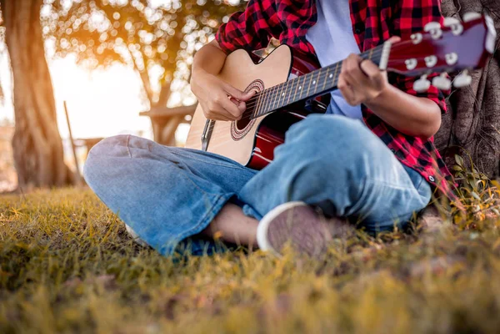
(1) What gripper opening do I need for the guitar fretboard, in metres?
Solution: ~0.06 m
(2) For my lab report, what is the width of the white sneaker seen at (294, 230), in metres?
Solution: ~0.10 m
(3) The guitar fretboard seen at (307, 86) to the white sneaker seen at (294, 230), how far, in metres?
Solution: ~0.40 m
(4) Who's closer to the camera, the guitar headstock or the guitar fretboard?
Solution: The guitar headstock
